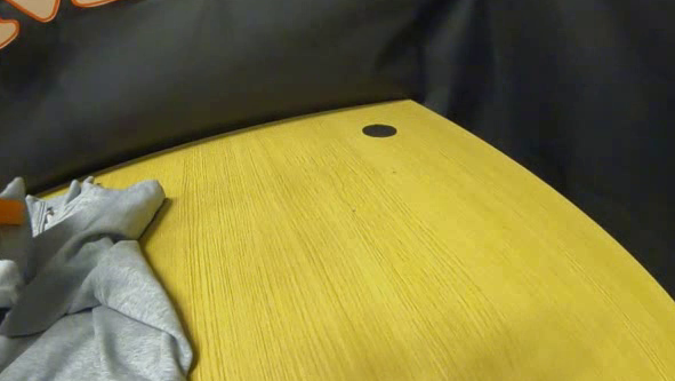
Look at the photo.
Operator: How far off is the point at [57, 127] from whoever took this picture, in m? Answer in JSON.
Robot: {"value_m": 0.501}
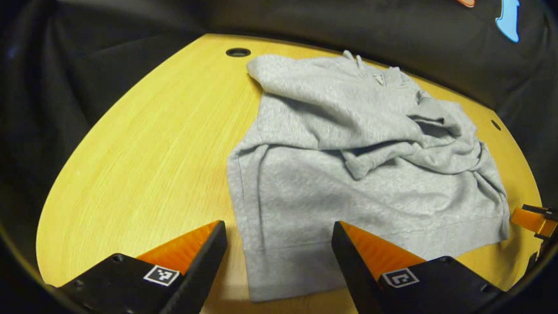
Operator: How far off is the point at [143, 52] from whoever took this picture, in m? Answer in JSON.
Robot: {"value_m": 0.393}
